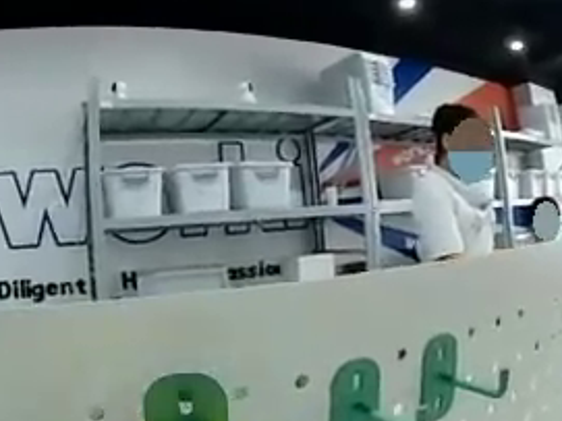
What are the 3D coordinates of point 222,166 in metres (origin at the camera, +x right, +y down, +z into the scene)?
(-0.280, -0.212, 2.123)

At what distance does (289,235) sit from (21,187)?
1.715 metres

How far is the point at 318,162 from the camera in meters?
3.023

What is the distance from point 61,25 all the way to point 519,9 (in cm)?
372.0

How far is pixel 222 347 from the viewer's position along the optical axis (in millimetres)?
146

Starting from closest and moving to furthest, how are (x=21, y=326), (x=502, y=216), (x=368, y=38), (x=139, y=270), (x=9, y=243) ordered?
(x=21, y=326), (x=9, y=243), (x=139, y=270), (x=502, y=216), (x=368, y=38)

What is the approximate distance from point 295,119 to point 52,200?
1499mm

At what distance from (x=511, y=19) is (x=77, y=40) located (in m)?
3.631

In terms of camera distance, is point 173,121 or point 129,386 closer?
point 129,386

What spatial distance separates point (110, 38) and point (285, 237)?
173.4cm

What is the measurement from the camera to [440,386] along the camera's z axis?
7.67 inches

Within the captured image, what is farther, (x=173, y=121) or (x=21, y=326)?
(x=173, y=121)

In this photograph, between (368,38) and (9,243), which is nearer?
(9,243)

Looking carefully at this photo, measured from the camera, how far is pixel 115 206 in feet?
6.296

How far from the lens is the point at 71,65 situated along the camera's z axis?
238.0 centimetres

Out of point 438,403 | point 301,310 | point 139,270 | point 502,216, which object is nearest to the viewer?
point 301,310

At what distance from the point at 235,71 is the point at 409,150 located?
1.499m

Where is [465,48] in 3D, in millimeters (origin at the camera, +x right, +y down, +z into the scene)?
(1847, -1522, 3776)

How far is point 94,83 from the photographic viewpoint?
1.852 metres

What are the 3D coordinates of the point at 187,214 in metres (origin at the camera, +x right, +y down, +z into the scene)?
(-0.443, 0.019, 2.057)

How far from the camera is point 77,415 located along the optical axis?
12.2cm

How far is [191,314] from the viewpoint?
0.467 feet

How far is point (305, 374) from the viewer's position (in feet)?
0.527
